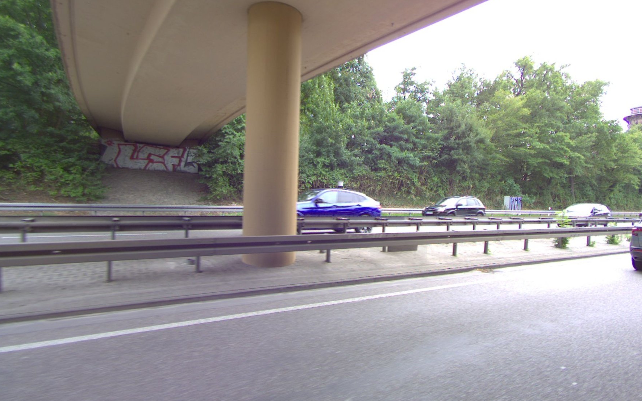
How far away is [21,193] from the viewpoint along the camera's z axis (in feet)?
60.4

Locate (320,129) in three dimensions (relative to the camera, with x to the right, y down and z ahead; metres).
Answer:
(-0.02, -5.54, 29.01)

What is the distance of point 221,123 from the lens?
2186 cm

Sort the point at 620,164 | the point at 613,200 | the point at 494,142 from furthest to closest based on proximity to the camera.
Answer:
the point at 613,200 > the point at 620,164 > the point at 494,142

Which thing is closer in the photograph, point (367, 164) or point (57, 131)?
point (57, 131)

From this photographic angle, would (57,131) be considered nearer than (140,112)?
No

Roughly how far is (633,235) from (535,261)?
2.47m

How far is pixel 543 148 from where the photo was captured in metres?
40.2

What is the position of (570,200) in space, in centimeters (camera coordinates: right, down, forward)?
(3270, 4, 4647)

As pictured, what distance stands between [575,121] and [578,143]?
3.31m

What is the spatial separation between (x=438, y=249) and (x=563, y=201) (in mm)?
45533

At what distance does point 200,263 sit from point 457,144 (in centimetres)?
3213

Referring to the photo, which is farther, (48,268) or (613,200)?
(613,200)

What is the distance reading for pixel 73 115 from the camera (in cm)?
2381

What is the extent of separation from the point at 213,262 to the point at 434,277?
14.3ft

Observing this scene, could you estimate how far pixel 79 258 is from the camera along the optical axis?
5.09 meters

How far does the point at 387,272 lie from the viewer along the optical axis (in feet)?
24.0

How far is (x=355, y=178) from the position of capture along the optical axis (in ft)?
97.1

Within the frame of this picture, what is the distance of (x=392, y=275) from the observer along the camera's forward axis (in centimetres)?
725

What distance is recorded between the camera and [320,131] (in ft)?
90.0

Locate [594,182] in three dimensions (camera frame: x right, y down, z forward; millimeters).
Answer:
(38294, -2393, 49648)

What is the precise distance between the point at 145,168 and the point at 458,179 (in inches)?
1091

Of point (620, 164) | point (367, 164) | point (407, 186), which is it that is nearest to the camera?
point (367, 164)
